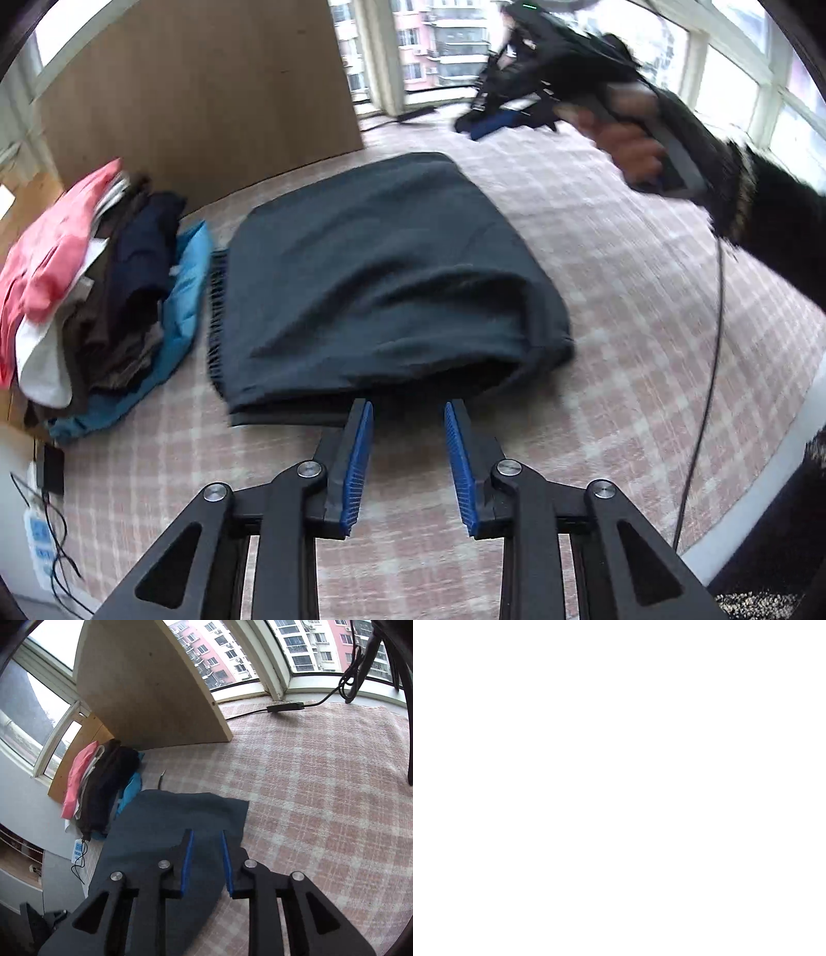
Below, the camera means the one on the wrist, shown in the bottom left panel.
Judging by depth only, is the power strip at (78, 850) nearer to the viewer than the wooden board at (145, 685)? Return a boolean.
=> False
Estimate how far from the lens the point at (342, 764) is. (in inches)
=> Its depth is about 5.7 inches.
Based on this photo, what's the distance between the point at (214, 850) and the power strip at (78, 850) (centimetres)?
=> ~72.8 centimetres
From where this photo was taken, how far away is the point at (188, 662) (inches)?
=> 7.0 inches or so.
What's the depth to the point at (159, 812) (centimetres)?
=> 25.1 centimetres.
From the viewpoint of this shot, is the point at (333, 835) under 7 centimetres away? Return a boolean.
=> False
